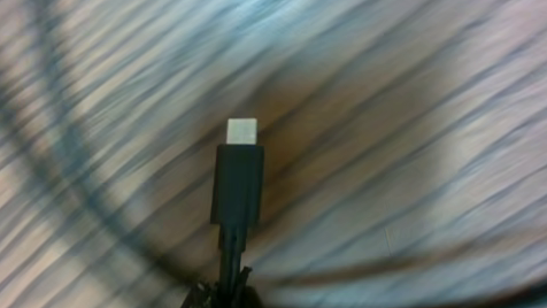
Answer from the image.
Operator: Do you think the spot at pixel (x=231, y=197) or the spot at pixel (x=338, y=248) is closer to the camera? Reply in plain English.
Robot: I'd say the spot at pixel (x=231, y=197).
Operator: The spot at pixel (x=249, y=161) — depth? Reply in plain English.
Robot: Roughly 92 millimeters.
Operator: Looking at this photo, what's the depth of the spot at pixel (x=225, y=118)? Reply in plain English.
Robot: Estimated at 107 millimeters.
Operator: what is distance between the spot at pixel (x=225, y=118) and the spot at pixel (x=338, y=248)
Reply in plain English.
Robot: About 51 millimeters.
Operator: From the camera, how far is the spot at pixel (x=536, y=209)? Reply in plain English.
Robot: Looks like 108 millimeters.
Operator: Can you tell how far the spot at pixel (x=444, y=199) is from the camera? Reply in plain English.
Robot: The camera is 109 millimeters from the spot at pixel (x=444, y=199).
